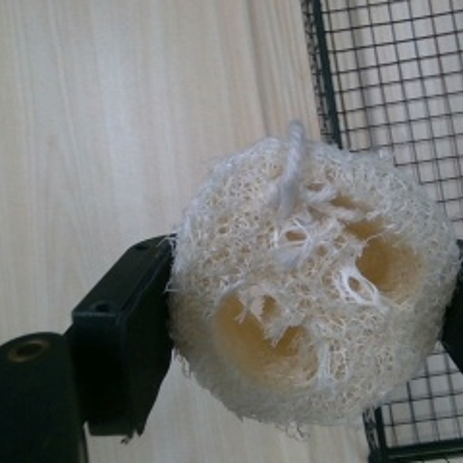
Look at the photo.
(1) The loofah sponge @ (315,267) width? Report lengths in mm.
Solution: 50 mm
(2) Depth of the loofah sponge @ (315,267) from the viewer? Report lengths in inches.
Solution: 2.7 in
